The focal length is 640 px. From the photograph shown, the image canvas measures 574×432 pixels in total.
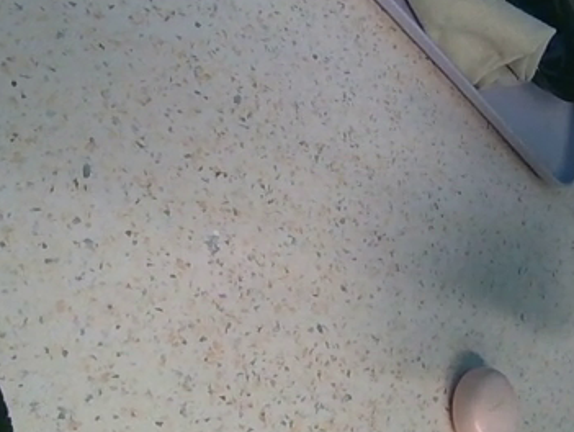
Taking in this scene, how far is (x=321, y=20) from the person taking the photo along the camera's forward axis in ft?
1.147

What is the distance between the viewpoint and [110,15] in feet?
0.872

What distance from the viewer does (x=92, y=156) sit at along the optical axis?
25.2 centimetres

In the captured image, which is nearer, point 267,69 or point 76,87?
point 76,87

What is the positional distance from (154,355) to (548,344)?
31.3 cm

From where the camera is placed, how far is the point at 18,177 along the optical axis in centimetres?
23.3

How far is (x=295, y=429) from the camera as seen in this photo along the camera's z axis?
29.8cm

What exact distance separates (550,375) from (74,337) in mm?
346

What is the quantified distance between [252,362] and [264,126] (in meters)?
0.111

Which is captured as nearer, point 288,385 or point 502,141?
point 288,385

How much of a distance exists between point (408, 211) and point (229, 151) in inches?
5.02

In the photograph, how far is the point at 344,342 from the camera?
32.6cm

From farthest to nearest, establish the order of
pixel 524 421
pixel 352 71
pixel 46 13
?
pixel 524 421
pixel 352 71
pixel 46 13

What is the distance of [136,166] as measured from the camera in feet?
0.867

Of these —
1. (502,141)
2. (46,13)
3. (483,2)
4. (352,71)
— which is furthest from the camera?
(502,141)

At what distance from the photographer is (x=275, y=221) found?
1.009ft

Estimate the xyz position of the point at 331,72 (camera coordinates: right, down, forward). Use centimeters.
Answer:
(2.4, -7.9, 34.8)

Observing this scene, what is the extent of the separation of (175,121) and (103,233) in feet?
0.198

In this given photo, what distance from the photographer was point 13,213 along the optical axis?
230 millimetres

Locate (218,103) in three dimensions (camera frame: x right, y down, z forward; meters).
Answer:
(-0.032, -0.052, 0.296)

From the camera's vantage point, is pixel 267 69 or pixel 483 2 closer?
pixel 267 69

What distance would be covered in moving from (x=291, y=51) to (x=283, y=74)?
15 millimetres

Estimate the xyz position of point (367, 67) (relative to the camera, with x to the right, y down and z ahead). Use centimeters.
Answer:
(4.7, -8.7, 36.9)
